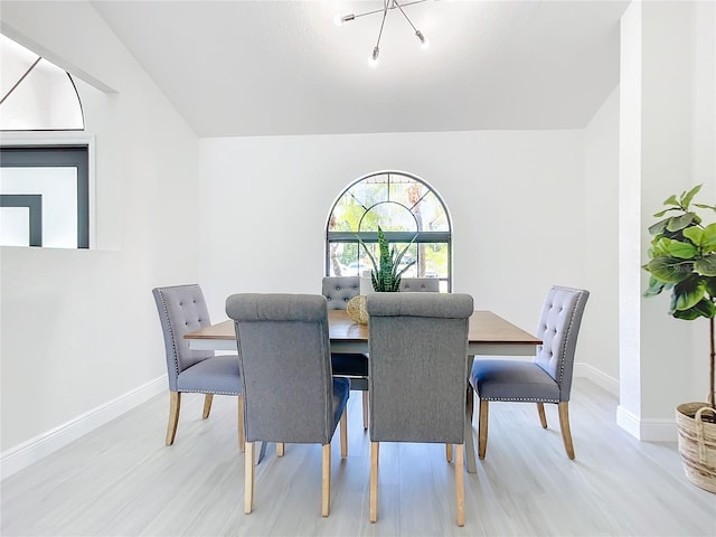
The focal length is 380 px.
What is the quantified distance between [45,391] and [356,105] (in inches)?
123

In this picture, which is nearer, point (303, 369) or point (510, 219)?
point (303, 369)

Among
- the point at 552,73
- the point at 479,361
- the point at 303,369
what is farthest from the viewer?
the point at 552,73

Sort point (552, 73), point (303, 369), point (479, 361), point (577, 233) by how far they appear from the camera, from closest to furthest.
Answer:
1. point (303, 369)
2. point (479, 361)
3. point (552, 73)
4. point (577, 233)

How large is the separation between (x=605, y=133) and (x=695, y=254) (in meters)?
1.99

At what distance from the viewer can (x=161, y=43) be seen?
2.90 m

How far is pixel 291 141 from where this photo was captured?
3938mm

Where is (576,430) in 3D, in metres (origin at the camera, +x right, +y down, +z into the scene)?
(1.45, 1.08, 2.52)

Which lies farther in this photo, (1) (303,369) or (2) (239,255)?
(2) (239,255)

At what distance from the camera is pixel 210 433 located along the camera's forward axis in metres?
2.50

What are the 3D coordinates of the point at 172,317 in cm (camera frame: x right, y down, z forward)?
(-111, 29, 226)

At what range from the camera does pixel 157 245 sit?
3305 millimetres

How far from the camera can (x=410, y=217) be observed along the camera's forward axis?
3.97 meters

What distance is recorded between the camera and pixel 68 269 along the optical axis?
2.41 meters

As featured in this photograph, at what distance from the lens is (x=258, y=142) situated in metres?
3.96

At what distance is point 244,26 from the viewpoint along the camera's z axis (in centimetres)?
276

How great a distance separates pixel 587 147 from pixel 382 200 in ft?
6.69

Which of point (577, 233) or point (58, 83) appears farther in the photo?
point (577, 233)

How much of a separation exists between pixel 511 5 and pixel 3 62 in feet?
11.0

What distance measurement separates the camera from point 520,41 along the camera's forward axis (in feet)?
9.27

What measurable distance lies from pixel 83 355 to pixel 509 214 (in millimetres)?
3746

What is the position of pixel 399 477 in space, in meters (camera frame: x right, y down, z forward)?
(0.22, 1.09, 1.97)

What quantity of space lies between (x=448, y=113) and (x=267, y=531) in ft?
11.3
